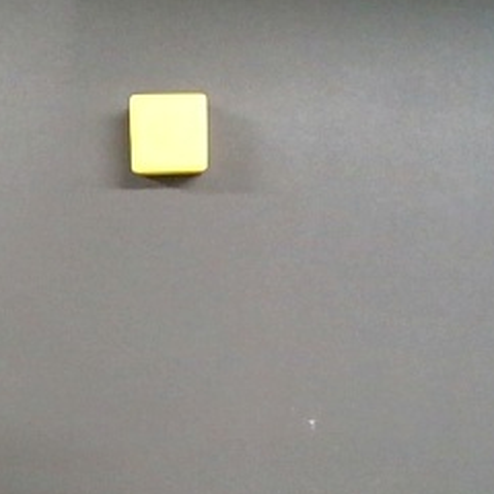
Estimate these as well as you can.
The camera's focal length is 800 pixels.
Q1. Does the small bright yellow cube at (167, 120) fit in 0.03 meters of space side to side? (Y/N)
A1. N.

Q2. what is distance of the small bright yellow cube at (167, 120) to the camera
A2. About 20.3 inches from the camera.

